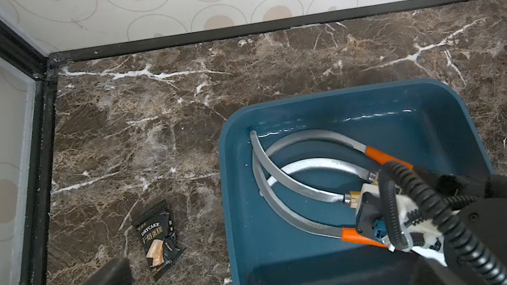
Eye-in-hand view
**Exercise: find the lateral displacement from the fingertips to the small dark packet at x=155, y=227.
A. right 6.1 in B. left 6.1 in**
B

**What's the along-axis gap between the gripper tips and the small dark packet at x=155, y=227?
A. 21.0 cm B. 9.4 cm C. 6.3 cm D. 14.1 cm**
A

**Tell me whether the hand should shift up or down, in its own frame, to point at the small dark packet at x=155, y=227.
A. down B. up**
A

